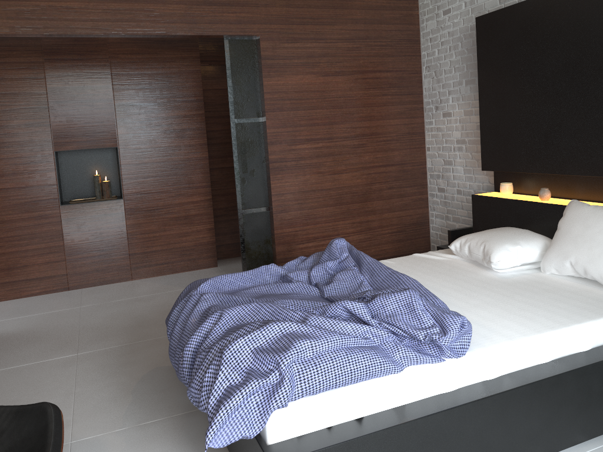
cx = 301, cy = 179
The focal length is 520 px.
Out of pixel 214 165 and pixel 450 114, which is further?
pixel 214 165

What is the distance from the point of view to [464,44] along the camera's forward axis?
4153 millimetres

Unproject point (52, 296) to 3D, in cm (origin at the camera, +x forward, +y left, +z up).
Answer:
(469, 225, -105)

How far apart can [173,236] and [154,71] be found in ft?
5.32

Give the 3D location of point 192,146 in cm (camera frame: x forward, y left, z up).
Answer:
(519, 108, 33)

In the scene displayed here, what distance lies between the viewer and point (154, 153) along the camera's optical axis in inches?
199

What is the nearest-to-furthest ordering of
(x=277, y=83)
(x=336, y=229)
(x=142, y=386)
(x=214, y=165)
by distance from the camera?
(x=142, y=386), (x=277, y=83), (x=336, y=229), (x=214, y=165)

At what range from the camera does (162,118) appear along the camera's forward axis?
507cm

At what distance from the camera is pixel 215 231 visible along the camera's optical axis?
18.5 ft

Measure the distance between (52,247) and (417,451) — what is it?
4.06 metres

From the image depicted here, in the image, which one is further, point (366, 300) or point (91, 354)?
point (91, 354)

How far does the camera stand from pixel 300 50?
4257 mm

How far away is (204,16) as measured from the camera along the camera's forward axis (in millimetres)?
3952

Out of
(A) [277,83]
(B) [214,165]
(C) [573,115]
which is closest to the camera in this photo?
(C) [573,115]

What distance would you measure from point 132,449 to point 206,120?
3.76 m

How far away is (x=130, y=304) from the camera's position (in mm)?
4283

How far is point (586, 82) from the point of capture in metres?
2.97

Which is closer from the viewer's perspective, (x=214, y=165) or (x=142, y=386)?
(x=142, y=386)

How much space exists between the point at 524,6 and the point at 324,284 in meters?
2.20

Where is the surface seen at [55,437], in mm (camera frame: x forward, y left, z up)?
(1625, 770, -807)

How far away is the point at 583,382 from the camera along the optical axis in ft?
6.53

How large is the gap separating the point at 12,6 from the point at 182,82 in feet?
5.99

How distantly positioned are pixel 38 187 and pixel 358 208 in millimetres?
2886
